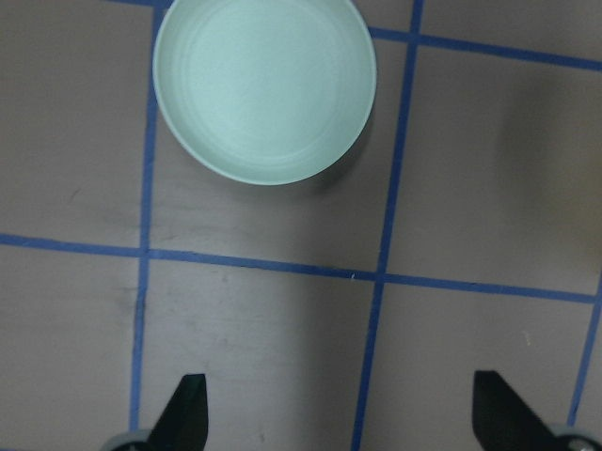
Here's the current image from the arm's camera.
Work out how far the point at x=73, y=348 is from the camera's viewpoint. A rough figure will do. Say it as you would aloud.

eighteen inches

What is the true 3D distance from the point at x=73, y=348 to the point at x=456, y=49? A rough figure will do. Say it as you would aloud.

nineteen inches

Is the gap between the camera and the point at x=85, y=278 smaller than 40 inches? (yes/no)

yes

farther from camera: the point at x=217, y=36 or the point at x=573, y=375?

the point at x=573, y=375

Range to the point at x=456, y=49? A rough figure will do. Say it as you would aloud.

seventeen inches

Tell me how far into the scene the point at x=329, y=228 sits, measured from the camera. A rough figure will do. Say it as you would aloud.

eighteen inches

Need depth of the point at x=182, y=162 from the camera. A rough figure will do. Say it as you would aloud.

seventeen inches

Distance, the point at x=182, y=162 to the point at x=329, y=228? A rough figure will do. Say it as you would aloud.

six inches

